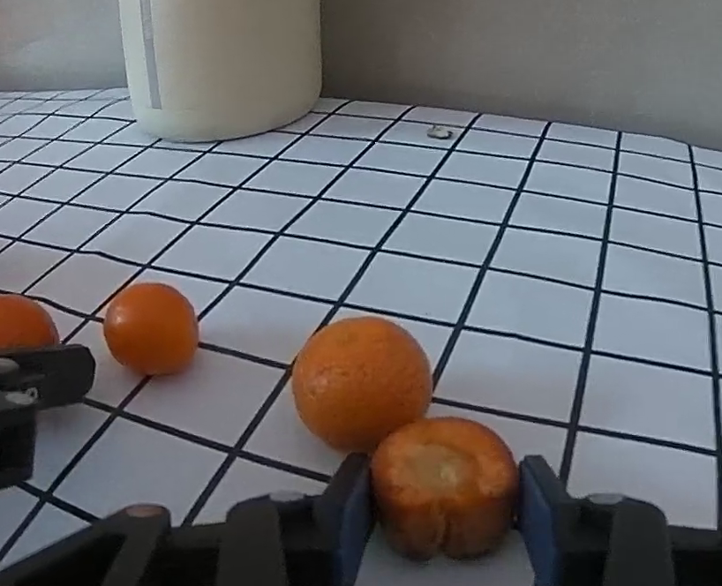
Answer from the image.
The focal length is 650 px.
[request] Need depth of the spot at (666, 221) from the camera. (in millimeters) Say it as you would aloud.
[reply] two hundred ninety-nine millimetres
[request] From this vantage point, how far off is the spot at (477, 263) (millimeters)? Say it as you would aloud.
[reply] two hundred seventy-four millimetres
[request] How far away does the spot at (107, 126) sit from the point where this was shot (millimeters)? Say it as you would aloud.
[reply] four hundred fifty-one millimetres
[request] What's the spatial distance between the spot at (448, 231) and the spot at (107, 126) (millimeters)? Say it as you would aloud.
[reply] two hundred ninety-one millimetres
